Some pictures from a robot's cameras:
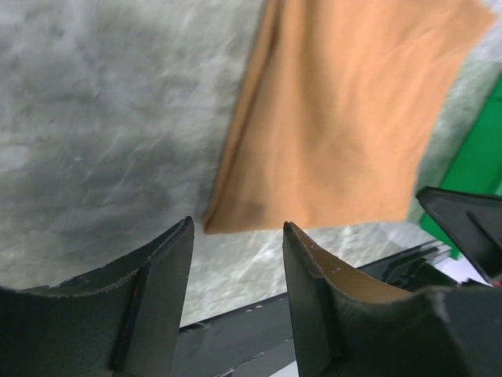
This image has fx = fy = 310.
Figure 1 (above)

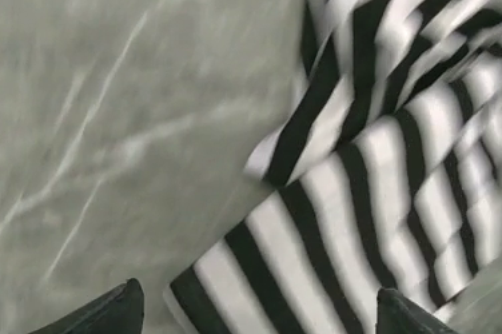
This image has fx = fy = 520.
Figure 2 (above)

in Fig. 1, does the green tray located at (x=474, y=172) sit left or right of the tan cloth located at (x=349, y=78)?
right
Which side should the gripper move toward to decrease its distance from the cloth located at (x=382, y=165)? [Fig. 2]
right
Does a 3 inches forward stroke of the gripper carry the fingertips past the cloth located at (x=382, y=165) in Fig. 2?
no
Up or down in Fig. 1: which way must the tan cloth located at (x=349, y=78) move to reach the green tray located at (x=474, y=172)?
down
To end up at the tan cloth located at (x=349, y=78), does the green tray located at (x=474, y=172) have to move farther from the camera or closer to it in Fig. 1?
closer
